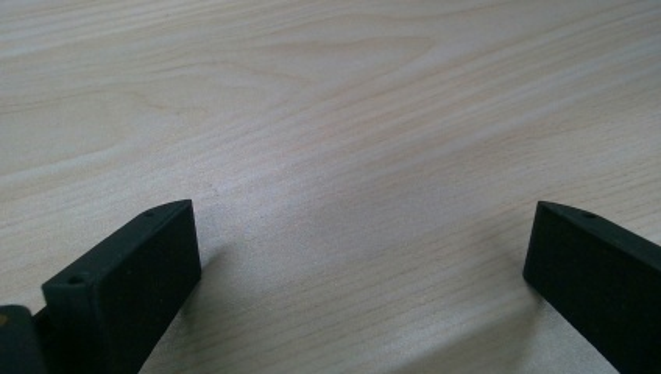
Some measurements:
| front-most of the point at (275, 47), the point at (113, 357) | the point at (113, 357) |
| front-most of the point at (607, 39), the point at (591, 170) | the point at (591, 170) |
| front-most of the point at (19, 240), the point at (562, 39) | the point at (19, 240) |
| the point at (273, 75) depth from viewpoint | 7 inches |
